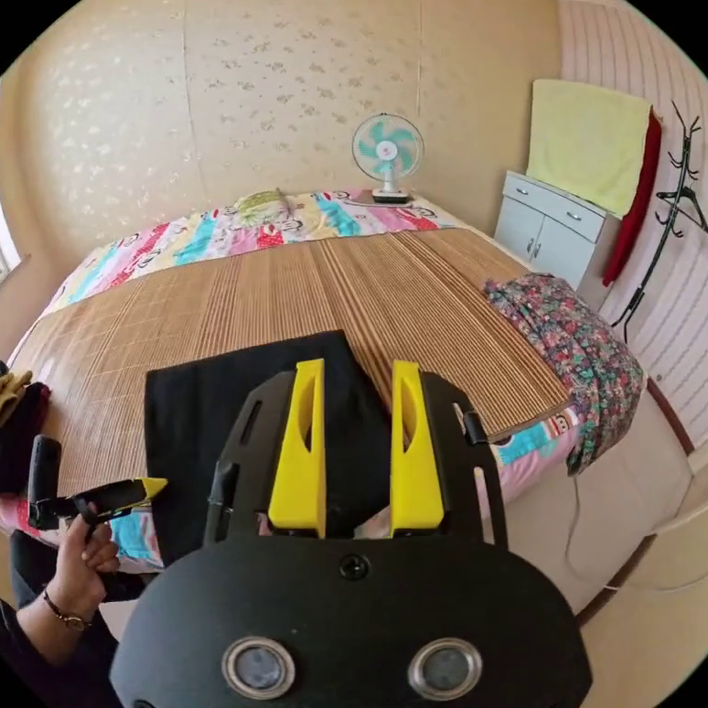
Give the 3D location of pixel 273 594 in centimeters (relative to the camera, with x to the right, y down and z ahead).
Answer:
(-1.6, 4.8, 3.6)

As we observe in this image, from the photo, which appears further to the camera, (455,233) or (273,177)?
(273,177)

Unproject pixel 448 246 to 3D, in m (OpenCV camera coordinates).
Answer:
(0.345, -0.395, 0.856)

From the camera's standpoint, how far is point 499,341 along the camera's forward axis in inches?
20.22

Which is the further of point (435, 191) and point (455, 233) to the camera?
point (435, 191)

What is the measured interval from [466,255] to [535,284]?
27.4cm

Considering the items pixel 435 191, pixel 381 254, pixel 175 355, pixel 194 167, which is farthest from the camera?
pixel 435 191

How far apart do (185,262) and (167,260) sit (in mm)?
138

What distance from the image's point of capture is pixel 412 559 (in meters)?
0.043

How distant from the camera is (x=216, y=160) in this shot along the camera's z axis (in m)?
1.128

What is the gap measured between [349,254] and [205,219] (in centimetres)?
103.0

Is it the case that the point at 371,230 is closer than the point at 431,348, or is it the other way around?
the point at 431,348

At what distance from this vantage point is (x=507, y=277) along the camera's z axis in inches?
27.52

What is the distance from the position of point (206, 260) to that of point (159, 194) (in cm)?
95.5

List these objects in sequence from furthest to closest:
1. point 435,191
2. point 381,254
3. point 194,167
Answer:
1. point 435,191
2. point 194,167
3. point 381,254

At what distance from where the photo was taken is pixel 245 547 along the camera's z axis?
0.044 metres

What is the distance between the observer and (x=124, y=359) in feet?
1.562

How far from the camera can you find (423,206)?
4.082 feet

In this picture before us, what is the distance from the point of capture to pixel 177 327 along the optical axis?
55.7 centimetres

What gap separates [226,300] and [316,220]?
666 millimetres

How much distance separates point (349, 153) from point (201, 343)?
4.860 feet

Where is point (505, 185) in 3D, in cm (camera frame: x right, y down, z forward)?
(121.6, -137.7, 160.0)

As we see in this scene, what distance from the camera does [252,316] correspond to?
581 mm
